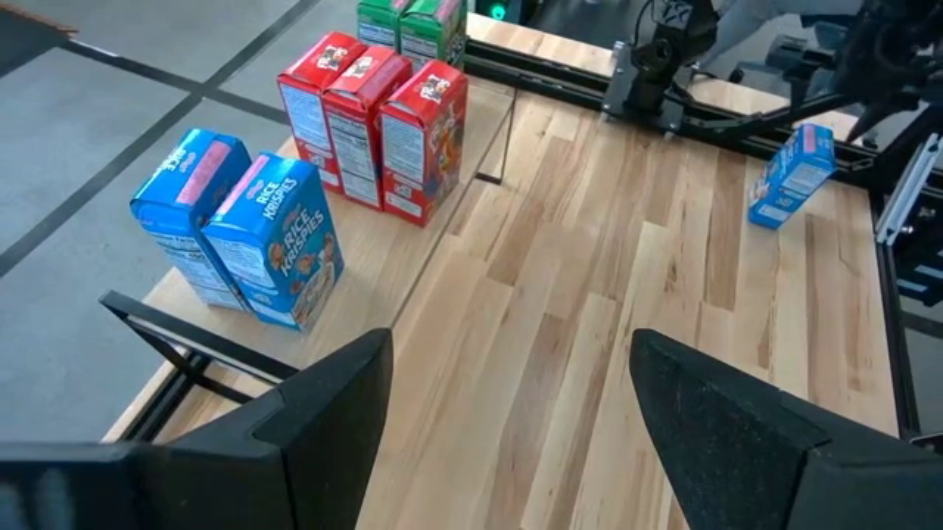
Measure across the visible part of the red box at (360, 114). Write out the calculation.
Physical size ≈ 13.2 cm
Endpoints: (344, 193), (375, 46)
Size in pixels = √((375 - 344)² + (193 - 46)²) = 150 px
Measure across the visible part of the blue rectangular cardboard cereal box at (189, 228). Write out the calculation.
Physical size ≈ 11.0 cm
Endpoints: (188, 282), (191, 130)
Size in pixels = √((191 - 188)² + (282 - 130)²) = 152 px
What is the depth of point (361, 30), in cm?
44.9
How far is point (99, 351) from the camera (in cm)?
134.6
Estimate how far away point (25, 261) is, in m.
1.484
